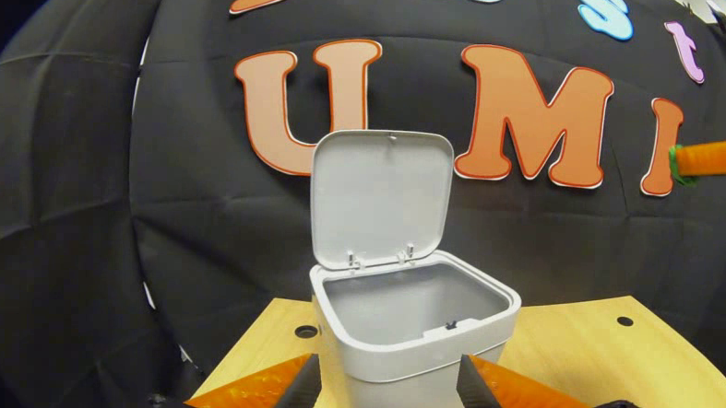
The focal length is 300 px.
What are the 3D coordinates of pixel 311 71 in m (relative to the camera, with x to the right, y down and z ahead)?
(-0.113, -0.317, 0.556)

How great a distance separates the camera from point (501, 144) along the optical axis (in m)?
0.542

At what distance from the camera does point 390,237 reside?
432 mm

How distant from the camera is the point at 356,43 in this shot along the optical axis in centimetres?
51.1

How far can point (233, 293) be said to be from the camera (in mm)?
760

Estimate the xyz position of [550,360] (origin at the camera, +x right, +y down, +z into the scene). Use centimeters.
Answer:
(41.5, 39.3, 47.3)

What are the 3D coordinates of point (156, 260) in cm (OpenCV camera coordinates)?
(-56.9, 15.6, 64.9)

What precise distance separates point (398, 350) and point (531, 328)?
0.597 m

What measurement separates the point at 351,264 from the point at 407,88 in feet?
1.288

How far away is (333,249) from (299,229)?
31.3 centimetres

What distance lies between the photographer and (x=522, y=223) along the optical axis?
1.999 ft

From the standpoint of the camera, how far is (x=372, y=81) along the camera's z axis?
21.34 inches

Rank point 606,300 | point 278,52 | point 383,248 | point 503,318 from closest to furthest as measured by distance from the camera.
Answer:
point 503,318 → point 383,248 → point 278,52 → point 606,300

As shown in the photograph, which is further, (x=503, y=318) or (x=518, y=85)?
(x=518, y=85)

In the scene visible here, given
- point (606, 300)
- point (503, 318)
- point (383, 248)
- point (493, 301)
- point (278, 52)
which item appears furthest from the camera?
point (606, 300)

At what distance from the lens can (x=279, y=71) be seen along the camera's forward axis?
1.836ft

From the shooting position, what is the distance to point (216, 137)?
616mm

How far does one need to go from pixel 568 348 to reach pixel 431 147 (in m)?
0.627

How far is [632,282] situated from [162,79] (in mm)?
1513

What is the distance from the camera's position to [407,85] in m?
0.537

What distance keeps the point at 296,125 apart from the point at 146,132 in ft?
1.295

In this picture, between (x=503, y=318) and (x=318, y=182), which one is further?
(x=318, y=182)

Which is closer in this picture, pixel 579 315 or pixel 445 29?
pixel 445 29
